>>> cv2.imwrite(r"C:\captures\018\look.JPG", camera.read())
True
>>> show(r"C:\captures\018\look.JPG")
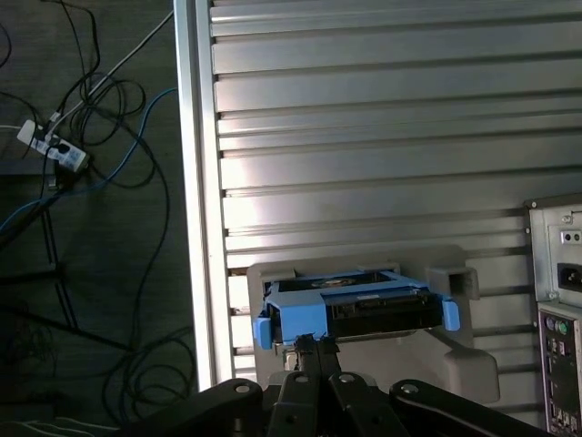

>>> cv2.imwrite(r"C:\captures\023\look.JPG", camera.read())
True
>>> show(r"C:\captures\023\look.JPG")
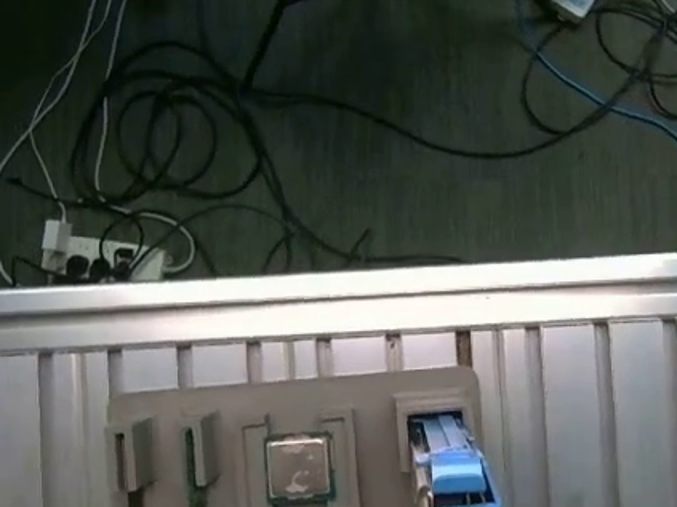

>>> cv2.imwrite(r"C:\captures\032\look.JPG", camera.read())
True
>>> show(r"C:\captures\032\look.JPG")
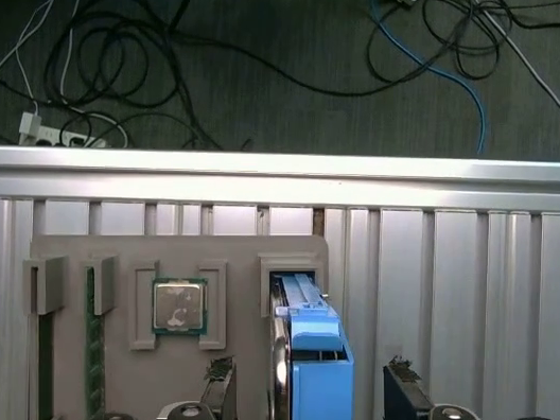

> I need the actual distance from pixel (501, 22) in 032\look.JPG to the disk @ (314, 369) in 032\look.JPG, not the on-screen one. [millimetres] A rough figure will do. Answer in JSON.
{"estimate_mm": 1289}
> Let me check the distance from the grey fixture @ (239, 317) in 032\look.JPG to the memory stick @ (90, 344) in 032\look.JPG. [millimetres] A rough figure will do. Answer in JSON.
{"estimate_mm": 97}
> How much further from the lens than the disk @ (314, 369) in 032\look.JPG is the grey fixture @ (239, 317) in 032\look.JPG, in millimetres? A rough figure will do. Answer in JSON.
{"estimate_mm": 149}
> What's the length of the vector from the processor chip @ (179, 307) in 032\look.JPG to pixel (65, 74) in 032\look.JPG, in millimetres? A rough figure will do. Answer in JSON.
{"estimate_mm": 1076}
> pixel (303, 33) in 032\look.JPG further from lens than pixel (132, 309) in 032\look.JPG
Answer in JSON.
{"estimate": true}
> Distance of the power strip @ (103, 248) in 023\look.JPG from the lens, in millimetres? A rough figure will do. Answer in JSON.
{"estimate_mm": 1236}
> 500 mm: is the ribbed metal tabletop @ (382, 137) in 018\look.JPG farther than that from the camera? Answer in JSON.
{"estimate": false}
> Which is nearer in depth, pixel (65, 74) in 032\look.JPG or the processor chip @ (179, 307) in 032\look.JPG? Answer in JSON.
{"estimate": "processor chip @ (179, 307) in 032\\look.JPG"}
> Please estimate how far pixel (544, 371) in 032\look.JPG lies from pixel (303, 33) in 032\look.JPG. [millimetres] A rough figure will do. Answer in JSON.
{"estimate_mm": 1020}
